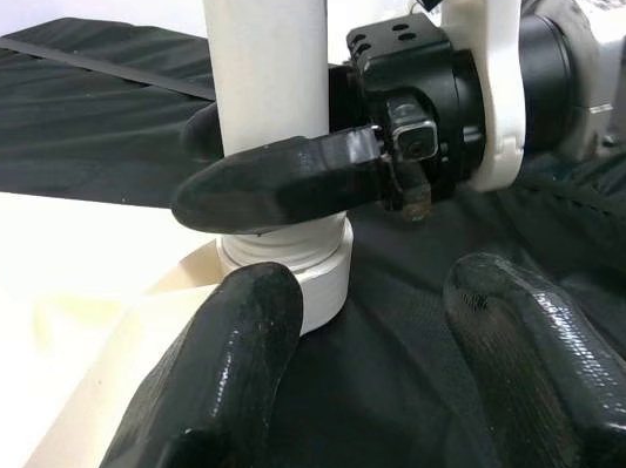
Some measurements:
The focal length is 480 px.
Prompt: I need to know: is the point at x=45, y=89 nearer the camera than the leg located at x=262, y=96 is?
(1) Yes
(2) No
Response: (2) No

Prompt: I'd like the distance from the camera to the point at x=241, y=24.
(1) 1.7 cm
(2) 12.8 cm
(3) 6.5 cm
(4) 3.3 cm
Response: (2) 12.8 cm

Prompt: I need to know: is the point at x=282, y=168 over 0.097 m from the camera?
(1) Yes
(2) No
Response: (1) Yes

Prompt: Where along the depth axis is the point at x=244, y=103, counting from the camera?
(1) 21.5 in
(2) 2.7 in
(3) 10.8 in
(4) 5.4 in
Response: (4) 5.4 in

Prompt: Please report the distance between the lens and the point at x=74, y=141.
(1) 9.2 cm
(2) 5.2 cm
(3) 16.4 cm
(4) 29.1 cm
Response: (4) 29.1 cm

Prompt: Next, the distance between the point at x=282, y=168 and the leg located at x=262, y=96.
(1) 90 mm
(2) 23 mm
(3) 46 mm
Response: (2) 23 mm

